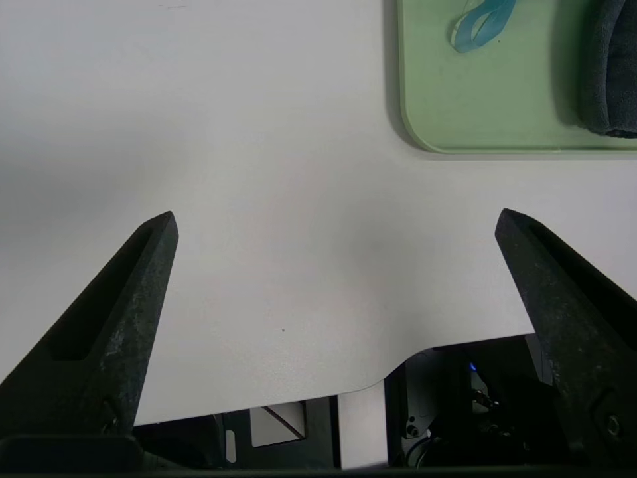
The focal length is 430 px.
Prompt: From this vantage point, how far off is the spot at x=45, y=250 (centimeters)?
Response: 24.8

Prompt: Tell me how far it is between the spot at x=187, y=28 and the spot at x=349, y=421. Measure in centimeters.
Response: 36.2

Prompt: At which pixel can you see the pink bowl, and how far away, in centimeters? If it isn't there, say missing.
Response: missing

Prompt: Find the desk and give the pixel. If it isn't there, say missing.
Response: x=279, y=198

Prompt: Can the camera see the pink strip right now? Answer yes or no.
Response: No.

